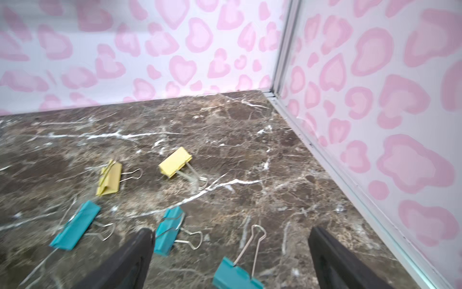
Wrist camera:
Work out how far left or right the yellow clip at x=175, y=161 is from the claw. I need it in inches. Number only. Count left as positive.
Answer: 3.7
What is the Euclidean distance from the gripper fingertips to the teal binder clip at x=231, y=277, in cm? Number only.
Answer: 11.4
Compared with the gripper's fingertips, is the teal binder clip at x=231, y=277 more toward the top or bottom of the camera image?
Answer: bottom
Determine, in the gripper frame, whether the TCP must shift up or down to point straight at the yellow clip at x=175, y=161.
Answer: down
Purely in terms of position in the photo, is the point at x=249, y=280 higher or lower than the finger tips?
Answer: lower
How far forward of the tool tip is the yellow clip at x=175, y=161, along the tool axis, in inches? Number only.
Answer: 6.8
